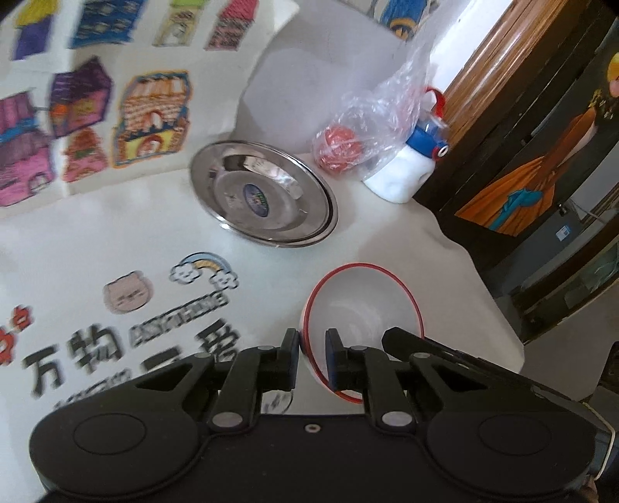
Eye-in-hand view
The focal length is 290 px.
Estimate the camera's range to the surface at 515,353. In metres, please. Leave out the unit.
0.389
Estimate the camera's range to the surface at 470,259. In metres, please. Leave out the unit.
0.468
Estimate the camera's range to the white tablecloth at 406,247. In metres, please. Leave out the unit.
0.400
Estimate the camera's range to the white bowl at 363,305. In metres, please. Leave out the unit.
0.174
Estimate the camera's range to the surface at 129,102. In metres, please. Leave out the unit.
0.189
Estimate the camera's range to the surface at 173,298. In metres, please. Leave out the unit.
0.212
